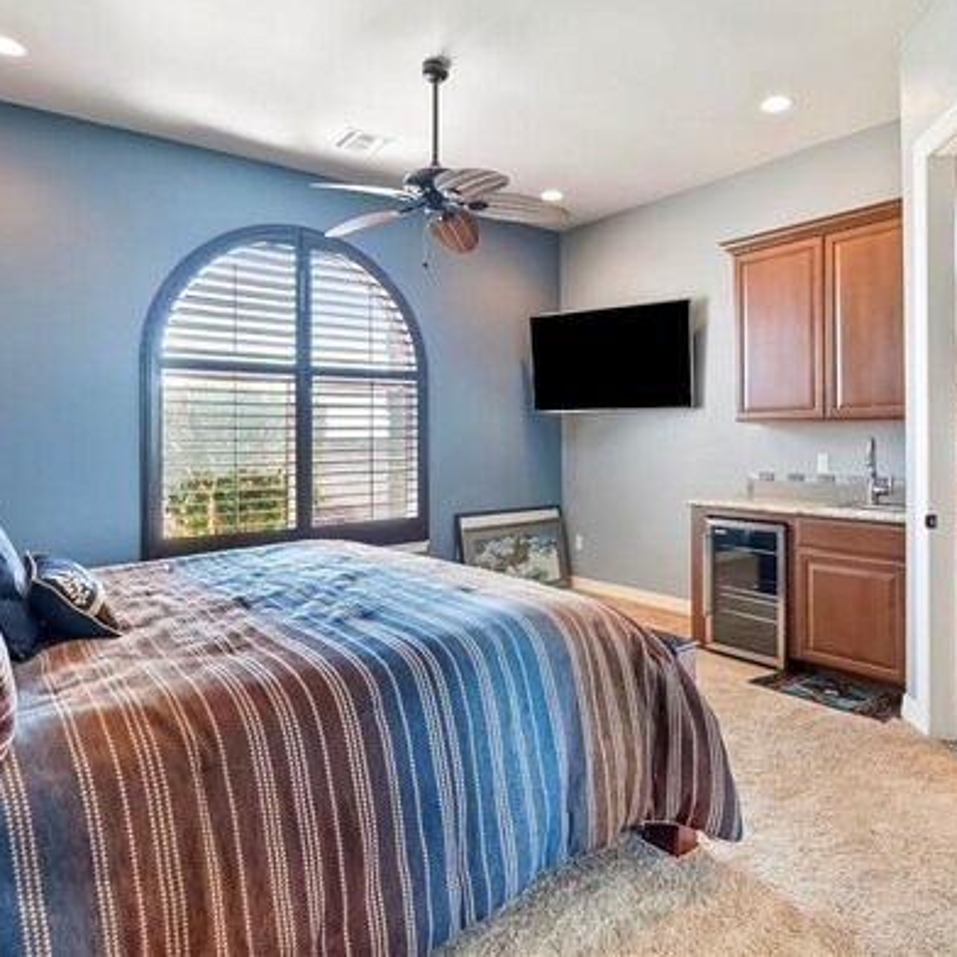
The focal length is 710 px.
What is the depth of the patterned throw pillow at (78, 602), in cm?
194.4
